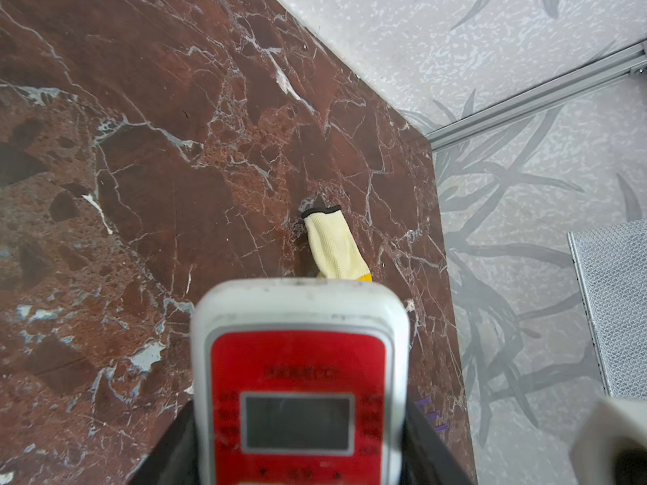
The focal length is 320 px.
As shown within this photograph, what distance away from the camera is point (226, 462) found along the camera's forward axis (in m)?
0.08

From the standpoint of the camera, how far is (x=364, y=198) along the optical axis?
454 millimetres

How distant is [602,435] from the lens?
0.351 feet

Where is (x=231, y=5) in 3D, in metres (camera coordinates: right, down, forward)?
(-0.095, -0.226, 0.319)

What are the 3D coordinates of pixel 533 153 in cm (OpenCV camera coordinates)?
(39.6, -15.9, 63.9)

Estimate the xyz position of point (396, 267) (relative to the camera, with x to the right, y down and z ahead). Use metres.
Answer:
(0.105, 0.034, 0.489)

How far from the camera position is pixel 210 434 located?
2.96 inches

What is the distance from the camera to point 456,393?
22.50 inches

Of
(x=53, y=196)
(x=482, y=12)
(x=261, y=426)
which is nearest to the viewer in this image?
(x=261, y=426)

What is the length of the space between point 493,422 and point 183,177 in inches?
25.91

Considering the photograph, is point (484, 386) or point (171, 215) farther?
point (484, 386)

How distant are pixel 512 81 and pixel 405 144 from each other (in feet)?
0.74

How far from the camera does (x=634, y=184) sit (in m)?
0.55

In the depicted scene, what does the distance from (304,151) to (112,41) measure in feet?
0.66

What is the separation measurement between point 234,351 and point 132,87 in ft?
0.76

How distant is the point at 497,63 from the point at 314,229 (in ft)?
1.58

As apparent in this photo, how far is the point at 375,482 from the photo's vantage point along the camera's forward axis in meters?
0.08

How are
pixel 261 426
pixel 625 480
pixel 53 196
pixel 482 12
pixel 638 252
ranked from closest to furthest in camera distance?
1. pixel 261 426
2. pixel 625 480
3. pixel 53 196
4. pixel 482 12
5. pixel 638 252

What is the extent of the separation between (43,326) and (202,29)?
0.26 metres

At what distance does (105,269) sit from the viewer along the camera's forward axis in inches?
7.63

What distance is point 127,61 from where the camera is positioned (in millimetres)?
227

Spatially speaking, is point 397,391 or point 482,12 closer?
point 397,391

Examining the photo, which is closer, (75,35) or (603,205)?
(75,35)
